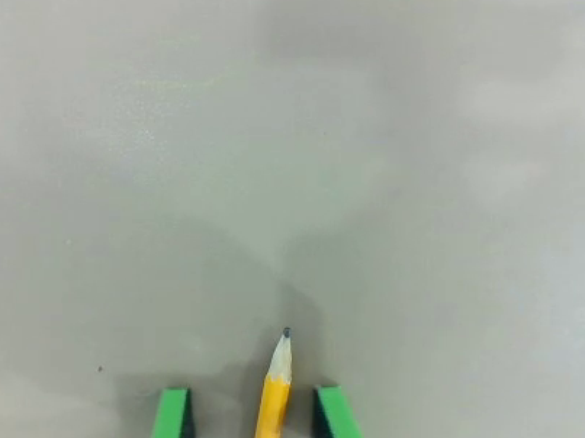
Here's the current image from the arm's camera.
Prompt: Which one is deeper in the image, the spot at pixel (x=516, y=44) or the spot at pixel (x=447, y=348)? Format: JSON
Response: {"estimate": "spot at pixel (x=447, y=348)"}

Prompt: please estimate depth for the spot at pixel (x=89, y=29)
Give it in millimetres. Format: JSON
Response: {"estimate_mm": 125}

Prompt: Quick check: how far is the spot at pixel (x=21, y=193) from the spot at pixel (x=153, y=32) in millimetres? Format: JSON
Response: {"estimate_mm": 58}

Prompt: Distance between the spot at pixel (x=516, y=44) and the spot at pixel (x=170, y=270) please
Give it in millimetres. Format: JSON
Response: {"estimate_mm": 114}

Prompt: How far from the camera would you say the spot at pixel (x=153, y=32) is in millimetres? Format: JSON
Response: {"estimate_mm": 126}

